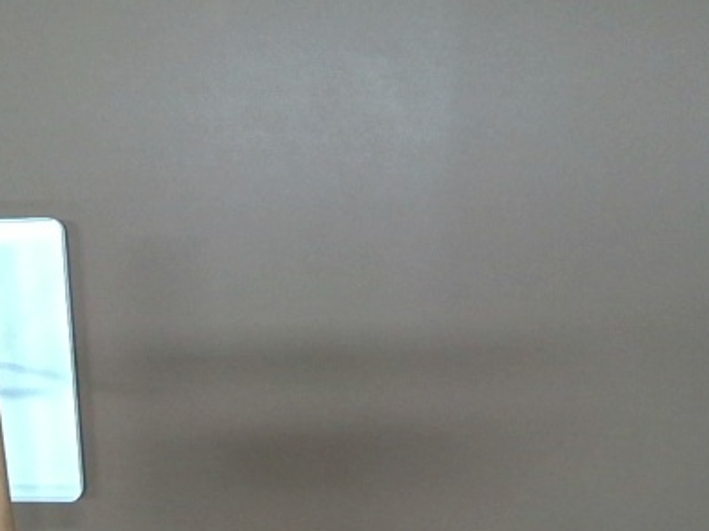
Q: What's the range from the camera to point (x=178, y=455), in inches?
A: 22.6 in.
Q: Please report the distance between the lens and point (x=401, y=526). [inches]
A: 23.1 in.
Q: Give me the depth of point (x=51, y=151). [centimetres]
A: 55.0 cm.
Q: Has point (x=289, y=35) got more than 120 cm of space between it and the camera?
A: No.
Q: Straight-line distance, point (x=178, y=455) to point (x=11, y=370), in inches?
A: 6.1 in.
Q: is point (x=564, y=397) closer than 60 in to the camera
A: Yes.
